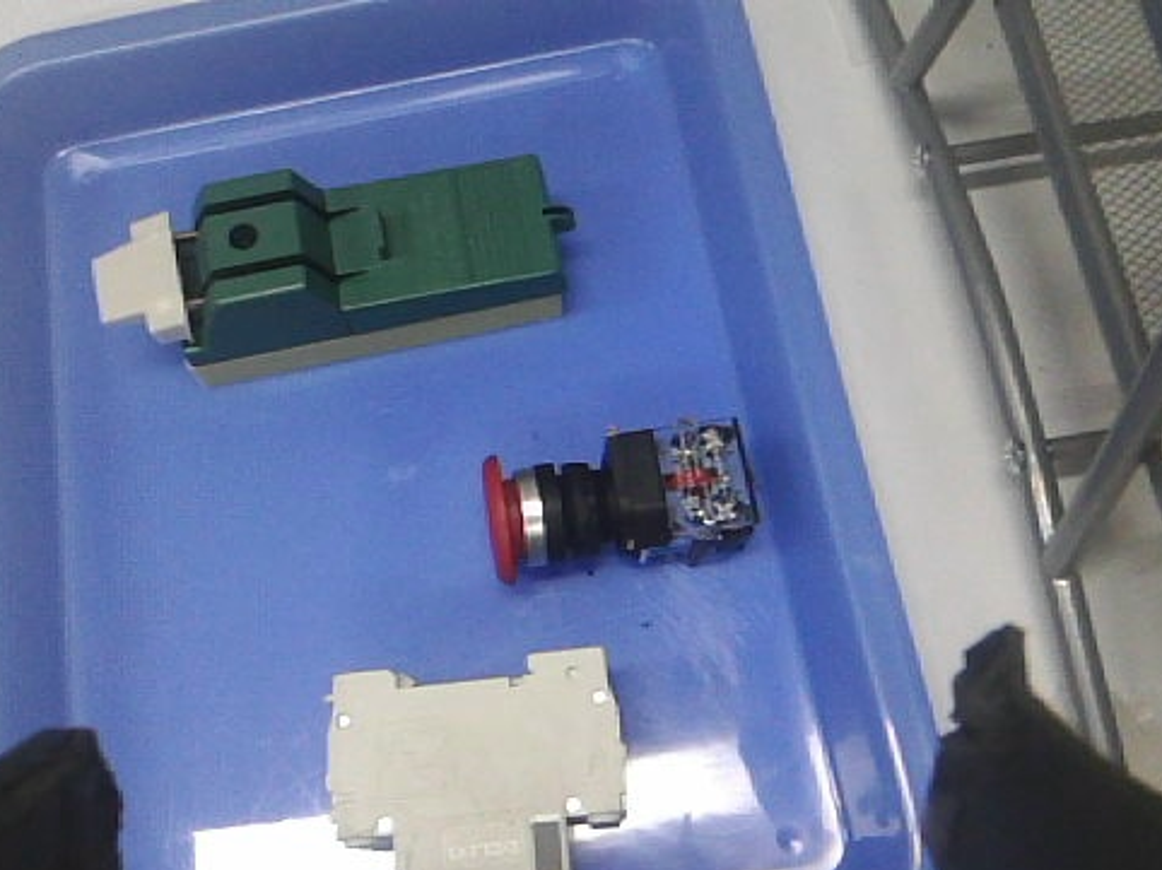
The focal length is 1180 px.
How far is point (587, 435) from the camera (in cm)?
36.8
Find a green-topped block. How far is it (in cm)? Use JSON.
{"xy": [370, 254], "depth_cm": 35.5}
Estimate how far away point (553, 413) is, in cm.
37.1
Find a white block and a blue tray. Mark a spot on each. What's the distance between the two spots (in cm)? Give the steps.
White block: pixel (476, 791), depth ≈ 30.0 cm
Blue tray: pixel (66, 627), depth ≈ 35.7 cm
Difference in the image plane ≈ 13.1 cm
Depth difference = 35.7 - 30.0 = 5.7 cm
Straight-line distance = sqrt(difference in the image plane^2 + depth difference^2) = sqrt(13.1^2 + 5.7^2) = 14.3 cm
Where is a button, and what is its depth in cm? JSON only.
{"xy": [628, 497], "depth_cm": 32.8}
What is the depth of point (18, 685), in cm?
33.6
